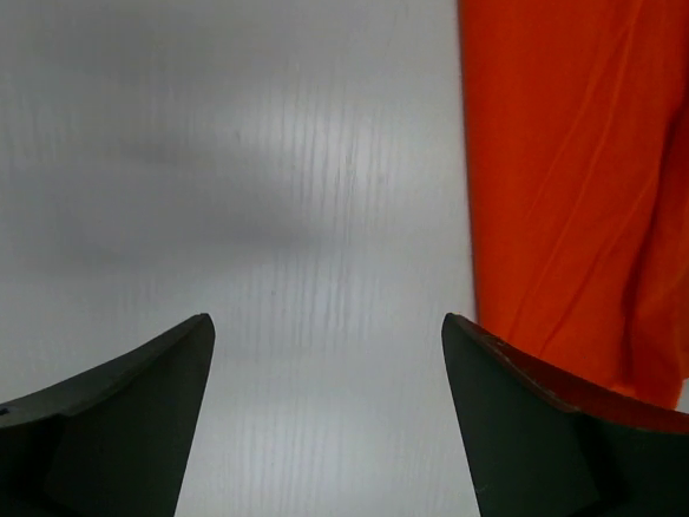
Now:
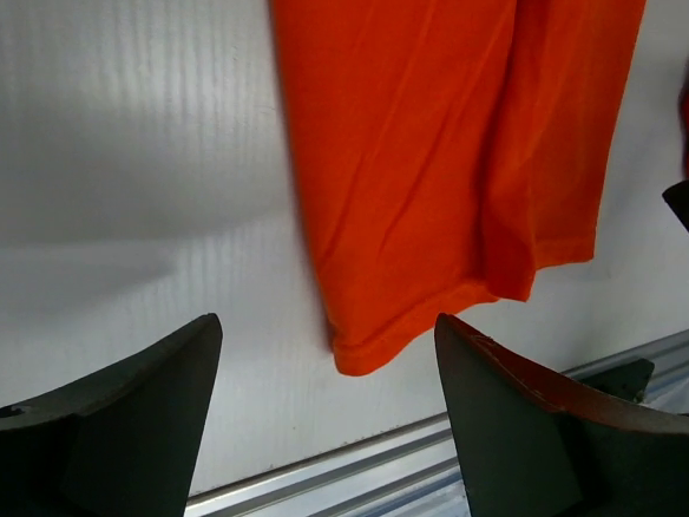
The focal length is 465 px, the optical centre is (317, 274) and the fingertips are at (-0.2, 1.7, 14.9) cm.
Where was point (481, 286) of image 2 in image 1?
[630, 390]
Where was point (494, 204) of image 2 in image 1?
[644, 322]
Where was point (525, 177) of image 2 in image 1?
[671, 303]
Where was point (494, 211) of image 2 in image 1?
[641, 330]
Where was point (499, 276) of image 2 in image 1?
[646, 383]
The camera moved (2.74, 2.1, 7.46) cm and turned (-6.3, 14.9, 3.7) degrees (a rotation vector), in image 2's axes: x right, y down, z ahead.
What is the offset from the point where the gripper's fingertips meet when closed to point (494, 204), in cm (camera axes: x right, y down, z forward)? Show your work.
Match in image 1: (644, 322)
Lens distortion: small
Without the rotation = (644, 322) rotated by (6.3, -14.9, -3.7) degrees = (488, 253)
Parallax in y = 253 - 204 = 49 px
Pixels from centre = 253 - 274 = -21 px
Depth = (focal length * move down - pixels from centre * move ahead) / parallax = (465 * 2.1 - (-21) * 7.46) / 49 = (976.5 - (-156.66)) / 49 = 1133.16 / 49 = 23.1 cm
Right of the camera = (x - centre x) * depth / focal length = (494 - 317) * 23.1 / 465 = 8.8 cm
Down from the camera = (y - centre y) * depth / focal length = (204 - 274) * 23.1 / 465 = -3.5 cm
Offset = (right, down, depth) - fingertips = (8.8, -3.5, 23.1) - (-0.2, 1.7, 14.9) = (9.0, -5.2, 8.2) cm
Would closing now pinch that exact spot? no
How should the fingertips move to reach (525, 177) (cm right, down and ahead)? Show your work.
Match in image 1: (671, 303)
Lens distortion: small
Without the rotation = (671, 303) rotated by (6.3, -14.9, -3.7) degrees = (508, 235)
Parallax in y = 235 - 177 = 58 px
Pixels from centre = 235 - 274 = -39 px
Depth = (focal length * move down - pixels from centre * move ahead) / parallax = (465 * 2.1 - (-39) * 7.46) / 58 = (976.5 - (-290.94)) / 58 = 1267.44 / 58 = 21.9 cm
Right of the camera ~ 10.0 cm
Down from the camera ~ -4.7 cm
Offset = (right, down, depth) - fingertips = (10.0, -4.7, 21.9) - (-0.2, 1.7, 14.9) = (10.2, -6.4, 7.0) cm
Would closing now pinch that exact spot? no
